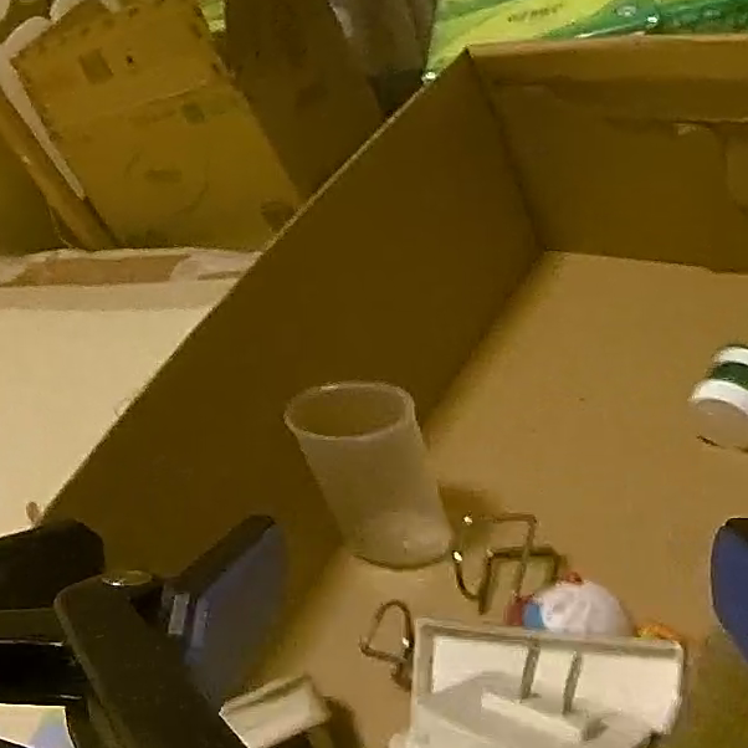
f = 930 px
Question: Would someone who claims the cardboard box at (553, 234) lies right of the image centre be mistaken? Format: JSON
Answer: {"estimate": "no"}

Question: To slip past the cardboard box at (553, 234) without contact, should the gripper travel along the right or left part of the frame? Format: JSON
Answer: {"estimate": "left"}

